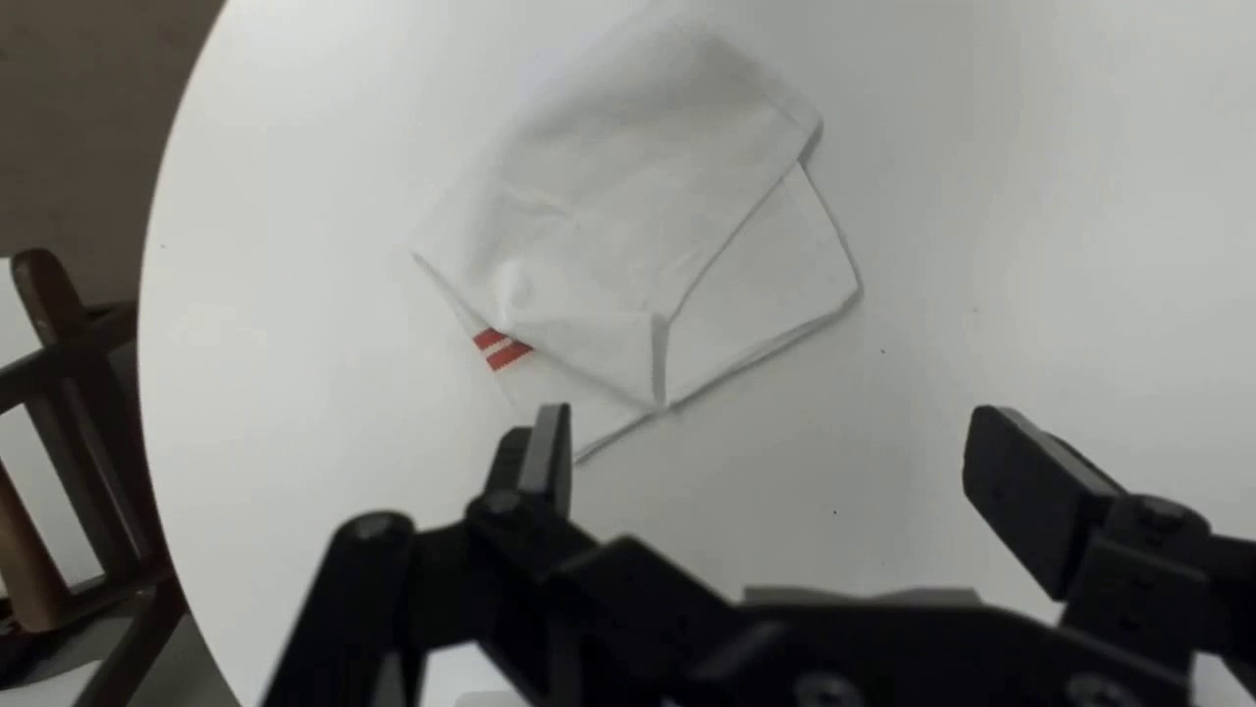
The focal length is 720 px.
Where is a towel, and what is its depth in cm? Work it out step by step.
Pixel: (625, 242)
Endpoints: (472, 338), (815, 111)
Apparent size = √((815 - 472)² + (338 - 111)²) = 411 px
True size ≈ 23.8 cm
Depth = focal length · true size / apparent size = 720 · 23.8 / 411 = 41.7 cm
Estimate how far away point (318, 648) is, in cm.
8.4
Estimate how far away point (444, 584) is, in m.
0.108
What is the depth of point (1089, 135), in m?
0.397
